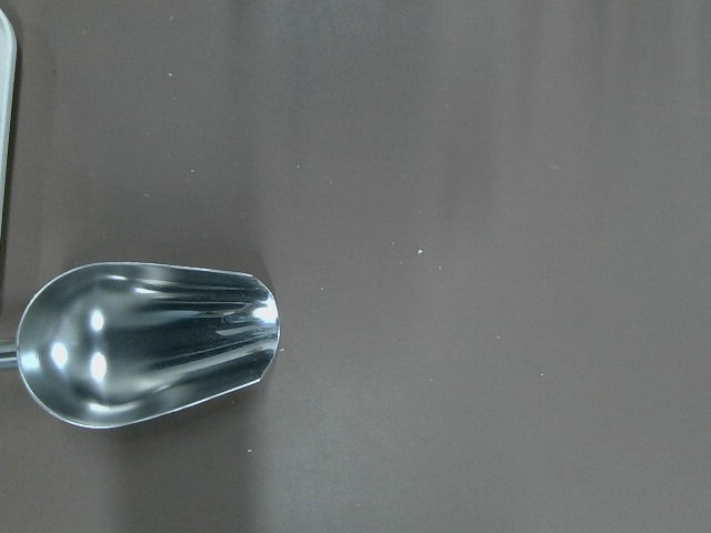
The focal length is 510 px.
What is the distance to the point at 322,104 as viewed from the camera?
34.3 centimetres

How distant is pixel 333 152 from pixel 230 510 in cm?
25.1

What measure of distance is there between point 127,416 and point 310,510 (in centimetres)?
13.7

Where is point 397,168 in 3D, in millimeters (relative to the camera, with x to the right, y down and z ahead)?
(27, -65, 347)

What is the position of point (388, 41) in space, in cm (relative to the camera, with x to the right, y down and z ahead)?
(2.1, -15.0, 34.4)

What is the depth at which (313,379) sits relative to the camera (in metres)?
0.348

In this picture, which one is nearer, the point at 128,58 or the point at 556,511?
the point at 128,58

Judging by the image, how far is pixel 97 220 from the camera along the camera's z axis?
33.8cm

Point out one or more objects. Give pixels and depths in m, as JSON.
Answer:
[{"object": "steel scoop", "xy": [144, 342], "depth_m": 0.320}]

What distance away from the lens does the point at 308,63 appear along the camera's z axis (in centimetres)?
34.2

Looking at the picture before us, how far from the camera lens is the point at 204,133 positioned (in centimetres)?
34.0

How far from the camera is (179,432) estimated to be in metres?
0.344

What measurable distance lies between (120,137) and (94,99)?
0.096 feet

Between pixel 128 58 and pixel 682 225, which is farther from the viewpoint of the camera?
pixel 682 225

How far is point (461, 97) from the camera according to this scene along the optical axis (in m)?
0.348

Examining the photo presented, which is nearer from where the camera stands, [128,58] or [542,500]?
[128,58]

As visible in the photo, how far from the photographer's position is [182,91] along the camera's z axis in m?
0.338

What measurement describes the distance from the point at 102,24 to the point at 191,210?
0.437 ft
